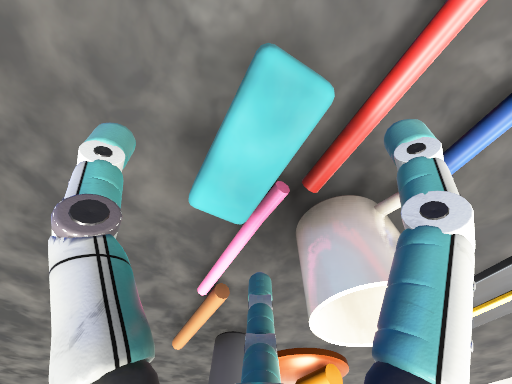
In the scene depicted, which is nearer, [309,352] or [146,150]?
[146,150]

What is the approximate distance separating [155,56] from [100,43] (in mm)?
32

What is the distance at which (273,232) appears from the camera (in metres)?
0.23

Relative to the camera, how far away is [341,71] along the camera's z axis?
5.81 inches

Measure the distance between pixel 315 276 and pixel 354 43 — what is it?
15.2 cm

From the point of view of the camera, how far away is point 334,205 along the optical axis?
19.4 cm

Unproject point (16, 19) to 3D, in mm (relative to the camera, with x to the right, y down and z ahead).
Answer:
(-138, -99, 133)

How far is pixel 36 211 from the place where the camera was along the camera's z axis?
219 mm

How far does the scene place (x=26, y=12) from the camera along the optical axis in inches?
5.14

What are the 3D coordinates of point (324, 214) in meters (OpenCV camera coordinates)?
(0.057, 0.019, 0.192)

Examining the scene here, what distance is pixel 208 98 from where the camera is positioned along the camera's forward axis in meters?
0.16

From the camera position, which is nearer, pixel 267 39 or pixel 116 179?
pixel 116 179

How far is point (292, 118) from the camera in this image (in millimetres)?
131

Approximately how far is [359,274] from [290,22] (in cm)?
15.4

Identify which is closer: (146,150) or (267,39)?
(267,39)

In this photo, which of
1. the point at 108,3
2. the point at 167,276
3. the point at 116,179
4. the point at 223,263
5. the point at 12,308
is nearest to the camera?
the point at 116,179

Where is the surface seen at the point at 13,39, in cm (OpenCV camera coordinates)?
(-14.5, -9.1, 13.8)

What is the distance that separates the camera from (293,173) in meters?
0.19

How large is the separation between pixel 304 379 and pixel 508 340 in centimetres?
34.5

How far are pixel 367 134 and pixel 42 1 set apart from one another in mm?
208

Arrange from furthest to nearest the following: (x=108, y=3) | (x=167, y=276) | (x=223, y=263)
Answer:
1. (x=167, y=276)
2. (x=223, y=263)
3. (x=108, y=3)

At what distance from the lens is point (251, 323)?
122mm

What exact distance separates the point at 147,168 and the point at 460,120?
0.788ft
